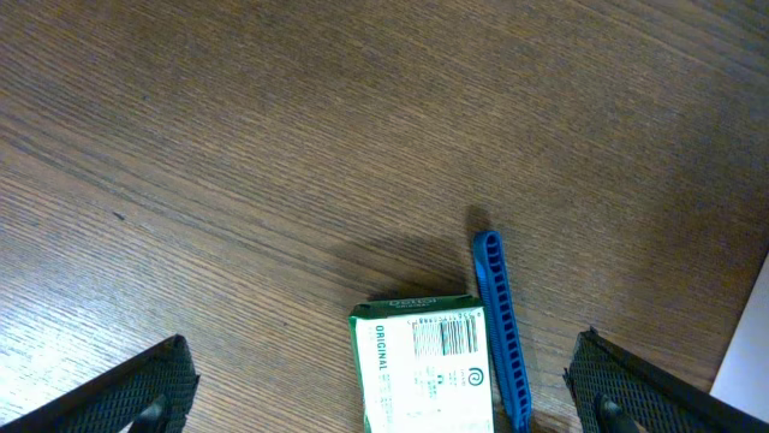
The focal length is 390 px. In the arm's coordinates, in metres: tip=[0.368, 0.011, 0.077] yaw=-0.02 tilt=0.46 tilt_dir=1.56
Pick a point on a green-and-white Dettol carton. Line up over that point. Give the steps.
Green-and-white Dettol carton: at (421, 348)
Where the gripper would land: (384, 289)
Offset right in the image ≈ 0.015 m
Offset up in the image ≈ -0.018 m
Image right, in the arm's axes = (cos(yaw), sin(yaw)) = (cos(-0.02), sin(-0.02)) = (1.000, -0.020)
Image up, in the arm's axes = (-sin(yaw), cos(yaw)) = (0.020, 1.000)
Move = offset right · image right + offset up · image up = 0.015 · (1.000, -0.020) + (-0.018) · (0.020, 1.000) = (0.015, -0.018) m
New position = tip + move = (0.368, 0.011) + (0.015, -0.018) = (0.383, -0.007) m
Length of the move = √(0.015² + (-0.018)²) = 0.023 m
Lined up to begin with (within 0.02 m)? 0.023 ≥ 0.02, so no
